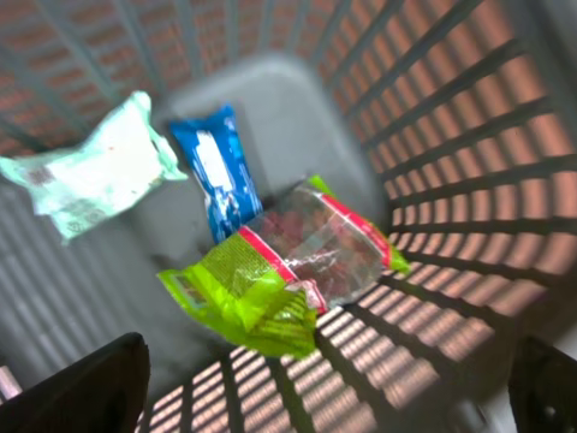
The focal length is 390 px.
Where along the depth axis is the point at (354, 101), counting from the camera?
36.4 cm
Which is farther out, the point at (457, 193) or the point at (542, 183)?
the point at (457, 193)
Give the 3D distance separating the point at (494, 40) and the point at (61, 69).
27.4 cm
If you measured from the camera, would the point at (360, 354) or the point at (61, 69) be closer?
the point at (360, 354)
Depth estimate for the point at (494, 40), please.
21.0 cm
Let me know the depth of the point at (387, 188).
38.3 cm
